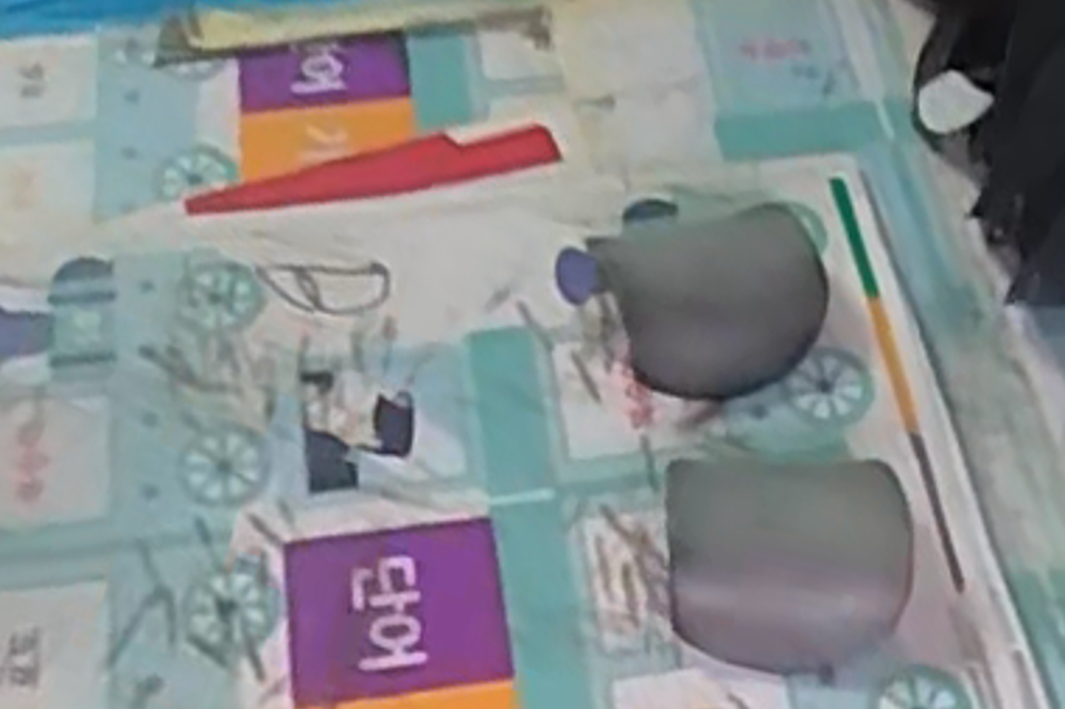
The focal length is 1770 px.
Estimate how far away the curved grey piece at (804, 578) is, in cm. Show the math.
Endpoints: (667, 566), (914, 566)
Physical size ≈ 9.6 cm
Size in the image = 914 − 667 = 247 px
Distance from the camera = focal length × physical size ÷ size in the image = 1770 × 9.6 ÷ 247 = 68.8 cm
